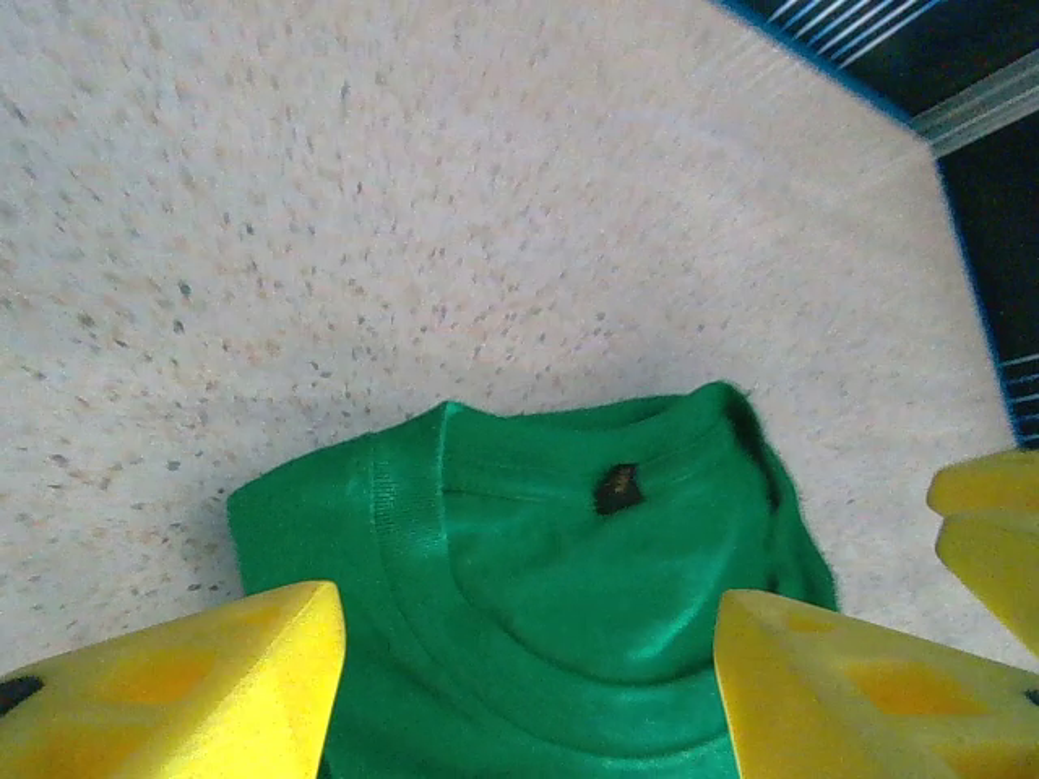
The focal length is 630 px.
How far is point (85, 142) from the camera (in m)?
0.18
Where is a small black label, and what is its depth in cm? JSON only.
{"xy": [619, 494], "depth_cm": 20.1}
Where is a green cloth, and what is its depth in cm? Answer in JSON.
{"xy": [531, 632], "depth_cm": 17.1}
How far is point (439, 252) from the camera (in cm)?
24.3
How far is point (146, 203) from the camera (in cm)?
18.5
